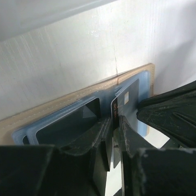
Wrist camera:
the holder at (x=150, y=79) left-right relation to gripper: right
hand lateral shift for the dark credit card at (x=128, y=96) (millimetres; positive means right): +13
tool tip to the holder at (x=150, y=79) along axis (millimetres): 53
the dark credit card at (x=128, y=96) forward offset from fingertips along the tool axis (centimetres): 2
